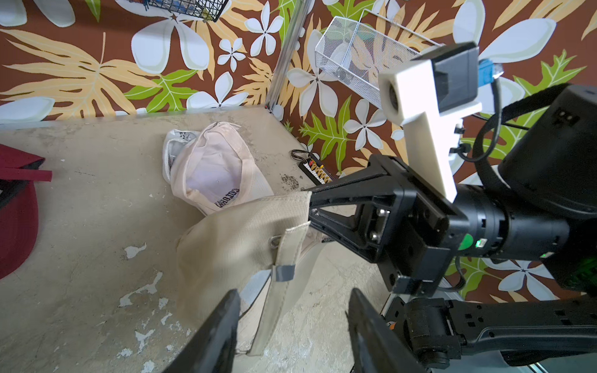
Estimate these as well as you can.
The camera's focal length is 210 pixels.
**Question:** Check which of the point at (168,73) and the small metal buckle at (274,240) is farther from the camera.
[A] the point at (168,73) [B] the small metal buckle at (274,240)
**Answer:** [A]

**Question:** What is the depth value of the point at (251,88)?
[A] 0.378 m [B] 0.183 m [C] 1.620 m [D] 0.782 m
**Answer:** [D]

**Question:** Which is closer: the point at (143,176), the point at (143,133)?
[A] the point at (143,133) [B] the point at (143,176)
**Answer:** [B]

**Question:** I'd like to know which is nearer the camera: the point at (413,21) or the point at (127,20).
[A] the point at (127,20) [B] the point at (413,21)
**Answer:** [A]

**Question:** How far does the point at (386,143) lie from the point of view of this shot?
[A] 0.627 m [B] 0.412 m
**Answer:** [A]

